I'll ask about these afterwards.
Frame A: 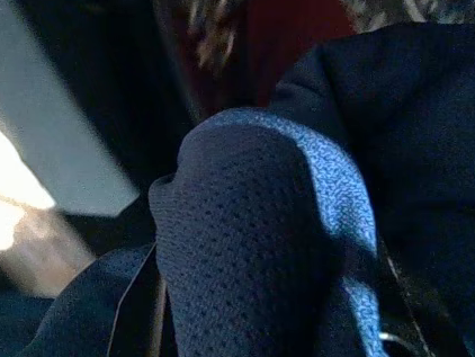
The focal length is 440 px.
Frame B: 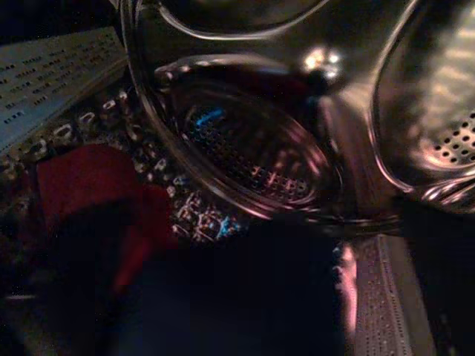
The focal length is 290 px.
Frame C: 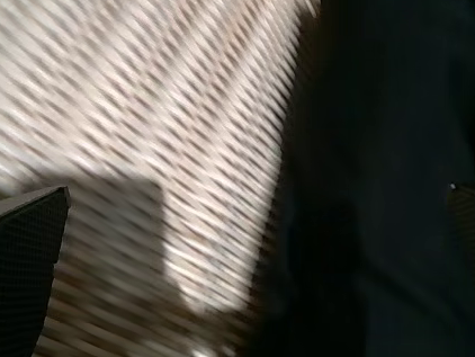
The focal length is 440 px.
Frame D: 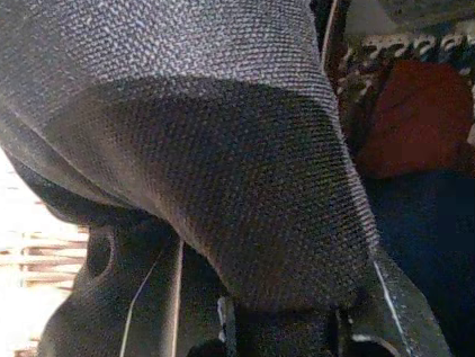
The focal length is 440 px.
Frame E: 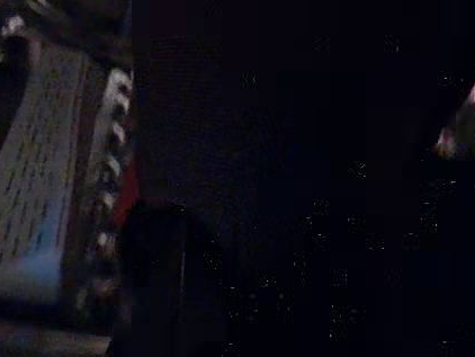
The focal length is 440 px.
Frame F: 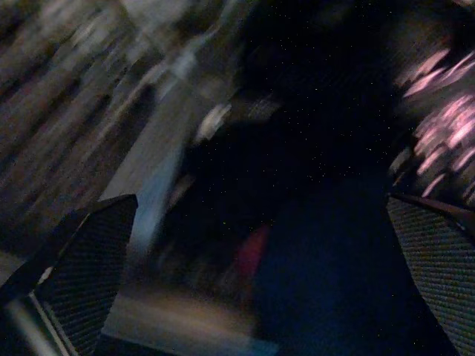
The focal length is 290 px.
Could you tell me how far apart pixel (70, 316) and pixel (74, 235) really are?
I get 0.8 inches.

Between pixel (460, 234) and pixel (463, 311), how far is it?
0.8 inches

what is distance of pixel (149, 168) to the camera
Maybe 13.2 inches.

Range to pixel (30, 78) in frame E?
14.2 inches from the camera.

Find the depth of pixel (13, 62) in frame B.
8.6 inches or so.

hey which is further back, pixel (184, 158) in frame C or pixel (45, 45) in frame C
Looks like pixel (184, 158) in frame C.

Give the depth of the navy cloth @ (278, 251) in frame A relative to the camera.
I'd estimate 2.7 inches.

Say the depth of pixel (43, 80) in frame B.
It's about 9.4 inches away.

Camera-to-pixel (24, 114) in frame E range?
13.6 inches.

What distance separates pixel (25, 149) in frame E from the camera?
About 13.2 inches from the camera.

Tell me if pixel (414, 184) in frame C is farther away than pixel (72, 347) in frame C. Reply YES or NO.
YES

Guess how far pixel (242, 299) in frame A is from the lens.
That's 2.6 inches.

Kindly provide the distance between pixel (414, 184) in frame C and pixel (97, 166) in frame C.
Best guess: 4.7 inches.

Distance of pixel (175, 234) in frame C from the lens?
It's roughly 6.8 inches from the lens.

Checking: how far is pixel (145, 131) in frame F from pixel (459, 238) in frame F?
My estimate is 13.1 inches.

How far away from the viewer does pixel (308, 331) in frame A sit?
2.7 inches or so.

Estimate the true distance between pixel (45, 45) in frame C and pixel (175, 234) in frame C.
It's about 3.3 inches.

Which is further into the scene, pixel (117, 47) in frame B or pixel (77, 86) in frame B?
I think pixel (117, 47) in frame B.

